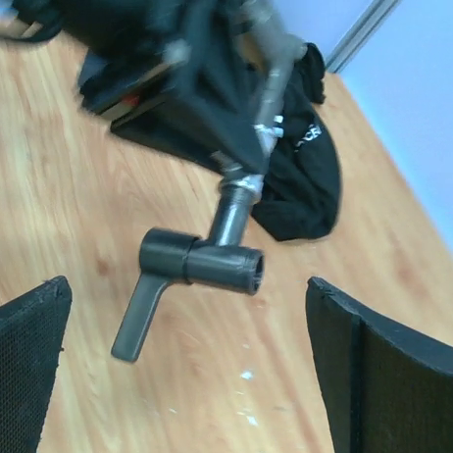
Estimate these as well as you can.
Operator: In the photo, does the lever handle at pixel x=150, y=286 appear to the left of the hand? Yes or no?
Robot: yes
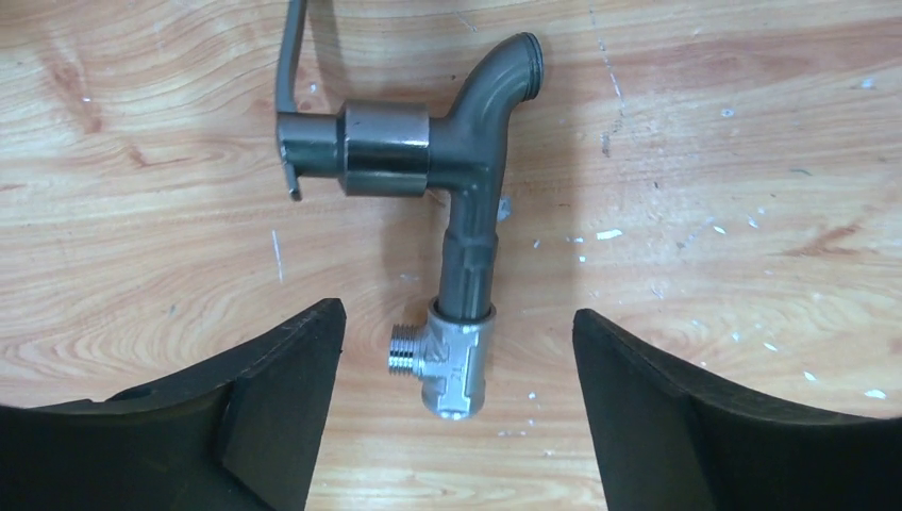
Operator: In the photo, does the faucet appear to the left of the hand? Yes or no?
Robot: yes
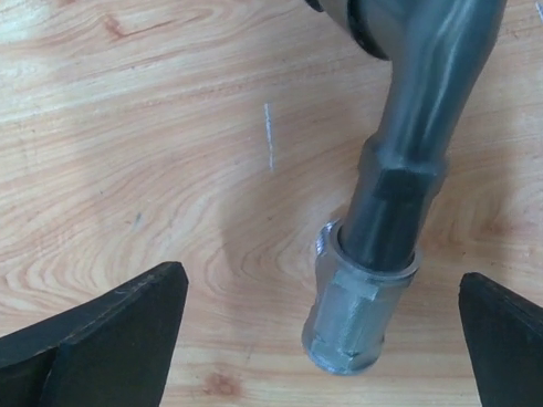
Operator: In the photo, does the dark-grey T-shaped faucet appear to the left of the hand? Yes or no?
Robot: no
